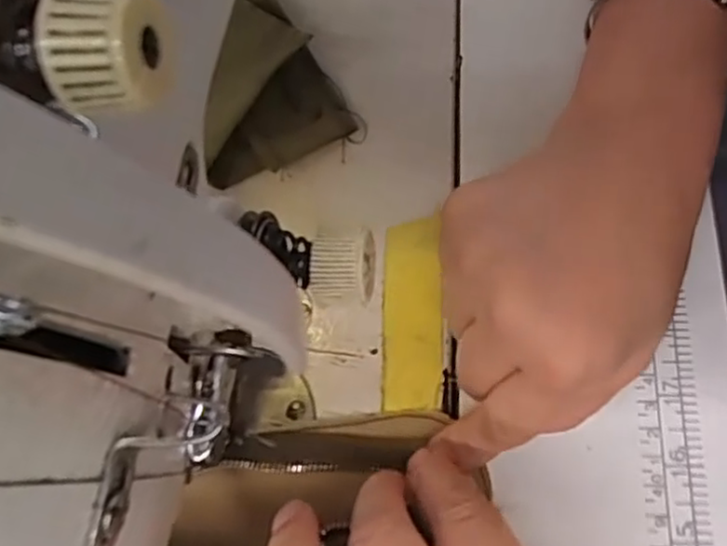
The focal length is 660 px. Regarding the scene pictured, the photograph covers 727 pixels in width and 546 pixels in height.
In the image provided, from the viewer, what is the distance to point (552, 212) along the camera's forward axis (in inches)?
8.06

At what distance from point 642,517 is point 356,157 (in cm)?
18.7

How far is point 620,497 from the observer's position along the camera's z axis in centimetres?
24.7

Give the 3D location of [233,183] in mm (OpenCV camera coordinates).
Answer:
(-57, -42, 305)

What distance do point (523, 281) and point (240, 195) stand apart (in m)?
0.151

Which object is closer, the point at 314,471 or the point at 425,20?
the point at 314,471

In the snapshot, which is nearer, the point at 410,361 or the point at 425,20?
the point at 410,361

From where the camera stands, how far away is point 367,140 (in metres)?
0.302

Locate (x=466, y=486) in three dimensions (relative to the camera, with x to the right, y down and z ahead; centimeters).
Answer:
(3.3, 6.5, 21.1)

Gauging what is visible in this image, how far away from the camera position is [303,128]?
307mm

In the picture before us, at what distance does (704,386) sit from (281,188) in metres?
0.194

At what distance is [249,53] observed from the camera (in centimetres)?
30.9

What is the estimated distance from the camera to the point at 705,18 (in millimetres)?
221

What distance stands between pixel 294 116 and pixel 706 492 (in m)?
0.234

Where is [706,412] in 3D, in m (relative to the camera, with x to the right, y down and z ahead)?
(0.133, 0.054, 0.247)

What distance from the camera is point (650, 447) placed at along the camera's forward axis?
0.248 meters

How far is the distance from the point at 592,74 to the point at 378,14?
0.433 ft

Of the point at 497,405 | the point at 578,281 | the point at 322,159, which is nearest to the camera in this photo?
the point at 578,281

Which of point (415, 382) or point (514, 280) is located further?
point (415, 382)

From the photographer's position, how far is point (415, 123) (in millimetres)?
299

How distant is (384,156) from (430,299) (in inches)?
2.76

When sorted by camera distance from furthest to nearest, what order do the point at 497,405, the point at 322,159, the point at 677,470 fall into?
the point at 322,159
the point at 677,470
the point at 497,405

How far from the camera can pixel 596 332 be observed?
0.192m
